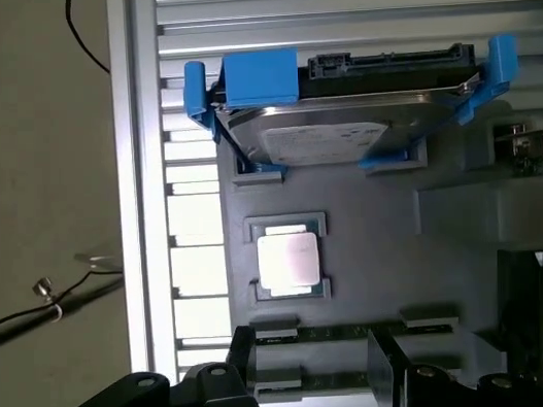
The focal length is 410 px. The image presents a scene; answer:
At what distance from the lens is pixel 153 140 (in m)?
0.309

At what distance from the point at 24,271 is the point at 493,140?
128.6 centimetres

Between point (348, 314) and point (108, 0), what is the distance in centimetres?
29.4

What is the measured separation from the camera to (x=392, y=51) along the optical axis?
0.986 ft

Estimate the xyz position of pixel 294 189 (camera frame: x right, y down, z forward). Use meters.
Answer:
(0.016, -0.010, 0.295)

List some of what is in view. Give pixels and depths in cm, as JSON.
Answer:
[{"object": "hard drive", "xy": [344, 126], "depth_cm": 17.8}, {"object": "grey holder", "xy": [364, 248], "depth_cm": 29.1}, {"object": "cpu", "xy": [289, 259], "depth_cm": 28.0}]

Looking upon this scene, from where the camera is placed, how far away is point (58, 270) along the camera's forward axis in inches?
46.03

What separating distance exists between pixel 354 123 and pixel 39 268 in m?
1.245

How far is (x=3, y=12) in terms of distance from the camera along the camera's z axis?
1207 mm

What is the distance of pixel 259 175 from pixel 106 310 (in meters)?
1.055

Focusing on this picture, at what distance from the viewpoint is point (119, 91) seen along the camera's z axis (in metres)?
0.309

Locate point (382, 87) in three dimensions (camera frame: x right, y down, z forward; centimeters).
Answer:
(4.0, -4.2, 14.7)

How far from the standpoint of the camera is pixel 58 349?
1162 mm

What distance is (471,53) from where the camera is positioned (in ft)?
0.480

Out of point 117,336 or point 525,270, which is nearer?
point 525,270

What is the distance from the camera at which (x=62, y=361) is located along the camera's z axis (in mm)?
1160

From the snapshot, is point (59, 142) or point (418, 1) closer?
point (418, 1)
